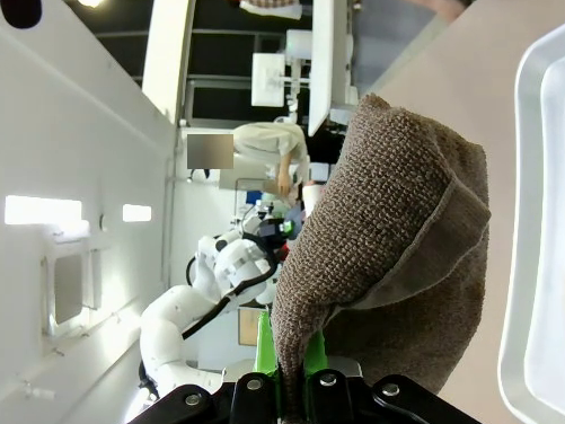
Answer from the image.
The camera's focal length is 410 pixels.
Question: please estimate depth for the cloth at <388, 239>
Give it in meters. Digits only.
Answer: 0.12

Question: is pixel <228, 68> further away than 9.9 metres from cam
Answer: No

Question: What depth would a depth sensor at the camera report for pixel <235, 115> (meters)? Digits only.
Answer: 5.46

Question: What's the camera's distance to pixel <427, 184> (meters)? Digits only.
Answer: 0.12

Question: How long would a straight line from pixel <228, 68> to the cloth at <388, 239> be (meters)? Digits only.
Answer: 5.66

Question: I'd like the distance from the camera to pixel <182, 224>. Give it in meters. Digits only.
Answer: 5.33

